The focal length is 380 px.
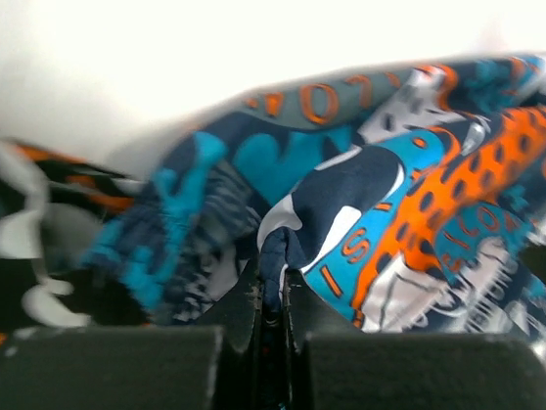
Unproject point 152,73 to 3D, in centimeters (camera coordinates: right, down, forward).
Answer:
(-4.3, -4.6, 13.6)

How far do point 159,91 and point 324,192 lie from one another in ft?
0.250

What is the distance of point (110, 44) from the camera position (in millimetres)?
125

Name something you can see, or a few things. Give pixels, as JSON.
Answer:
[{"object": "printed cloth", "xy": [403, 196]}]

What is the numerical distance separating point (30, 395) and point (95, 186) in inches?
4.34

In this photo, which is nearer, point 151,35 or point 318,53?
point 151,35

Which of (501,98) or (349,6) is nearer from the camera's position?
(349,6)

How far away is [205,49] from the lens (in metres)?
0.144

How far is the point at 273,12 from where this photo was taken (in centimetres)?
15.7

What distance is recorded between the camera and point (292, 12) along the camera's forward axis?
16.3 cm

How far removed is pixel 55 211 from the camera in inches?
4.90

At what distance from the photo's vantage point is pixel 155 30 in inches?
5.23

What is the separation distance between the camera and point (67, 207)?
0.414ft

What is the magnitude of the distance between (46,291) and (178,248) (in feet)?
0.145

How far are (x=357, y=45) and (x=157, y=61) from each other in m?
0.103

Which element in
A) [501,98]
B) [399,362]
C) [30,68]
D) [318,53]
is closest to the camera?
[399,362]

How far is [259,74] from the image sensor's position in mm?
159

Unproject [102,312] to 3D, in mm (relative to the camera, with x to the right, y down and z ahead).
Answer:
(-59, 37, 129)
